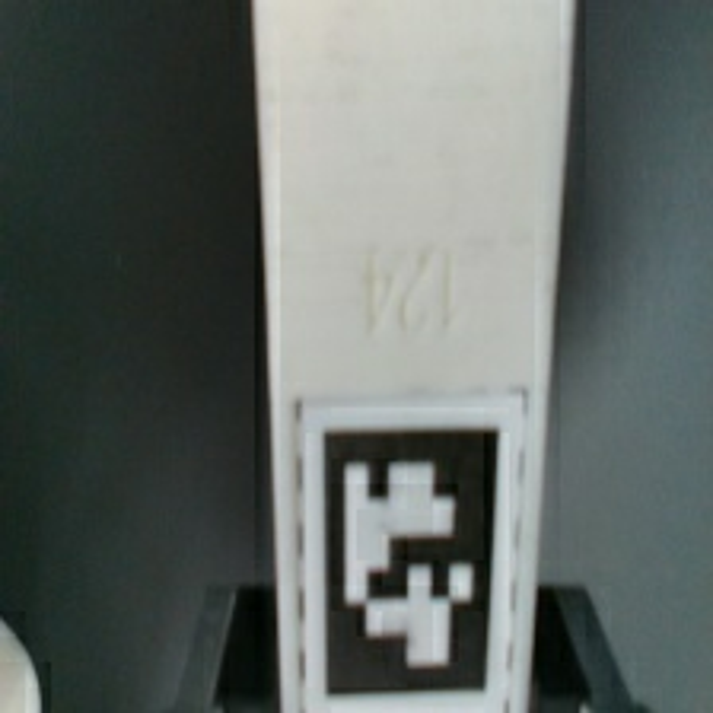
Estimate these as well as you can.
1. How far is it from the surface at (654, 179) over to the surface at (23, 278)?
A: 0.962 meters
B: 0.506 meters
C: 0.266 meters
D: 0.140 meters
D
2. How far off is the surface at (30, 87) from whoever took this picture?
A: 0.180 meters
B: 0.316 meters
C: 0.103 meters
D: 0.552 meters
C
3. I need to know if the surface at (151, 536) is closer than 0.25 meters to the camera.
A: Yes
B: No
A
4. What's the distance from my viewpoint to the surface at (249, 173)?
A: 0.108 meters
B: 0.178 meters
A
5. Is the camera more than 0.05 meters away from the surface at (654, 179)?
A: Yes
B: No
A
